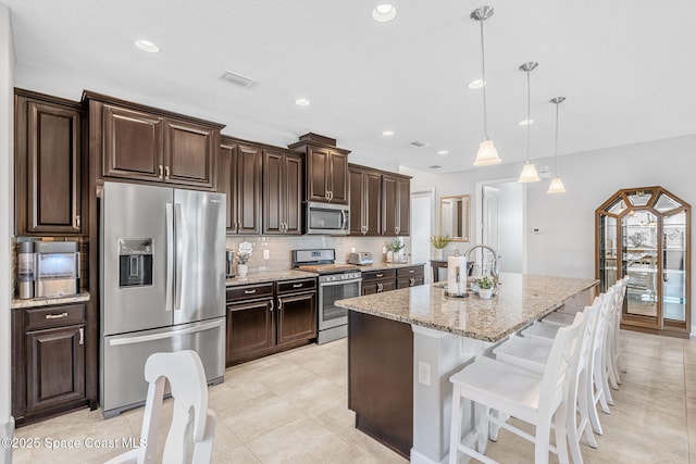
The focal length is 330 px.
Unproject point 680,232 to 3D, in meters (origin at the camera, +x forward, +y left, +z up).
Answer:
(4.39, -4.41, 0.00)

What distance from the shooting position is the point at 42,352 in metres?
2.39

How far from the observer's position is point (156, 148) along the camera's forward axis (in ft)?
9.46

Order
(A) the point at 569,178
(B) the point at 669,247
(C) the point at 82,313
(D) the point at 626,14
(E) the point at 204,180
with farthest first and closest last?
(A) the point at 569,178 → (B) the point at 669,247 → (E) the point at 204,180 → (C) the point at 82,313 → (D) the point at 626,14

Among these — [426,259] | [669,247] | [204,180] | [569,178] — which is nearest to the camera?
[204,180]

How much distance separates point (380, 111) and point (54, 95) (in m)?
2.96

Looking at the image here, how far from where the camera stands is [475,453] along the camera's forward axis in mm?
1653

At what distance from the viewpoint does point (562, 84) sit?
292 cm

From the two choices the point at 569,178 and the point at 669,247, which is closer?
the point at 669,247

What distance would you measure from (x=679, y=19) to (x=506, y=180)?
414cm

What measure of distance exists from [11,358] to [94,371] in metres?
0.51

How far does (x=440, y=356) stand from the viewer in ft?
5.96

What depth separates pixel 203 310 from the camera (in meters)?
2.96

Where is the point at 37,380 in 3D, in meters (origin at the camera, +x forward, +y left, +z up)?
(2.37, 2.22, -1.07)

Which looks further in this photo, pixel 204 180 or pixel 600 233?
pixel 600 233

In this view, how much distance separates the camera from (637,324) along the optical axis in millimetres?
4594

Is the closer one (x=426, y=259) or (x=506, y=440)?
(x=506, y=440)

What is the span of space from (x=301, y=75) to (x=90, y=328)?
264cm

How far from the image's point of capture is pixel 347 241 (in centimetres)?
526

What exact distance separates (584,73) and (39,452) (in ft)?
15.7

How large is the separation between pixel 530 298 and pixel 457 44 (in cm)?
189

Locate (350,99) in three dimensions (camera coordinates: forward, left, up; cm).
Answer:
(329, -3, 132)

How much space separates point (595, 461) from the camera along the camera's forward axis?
6.52 feet
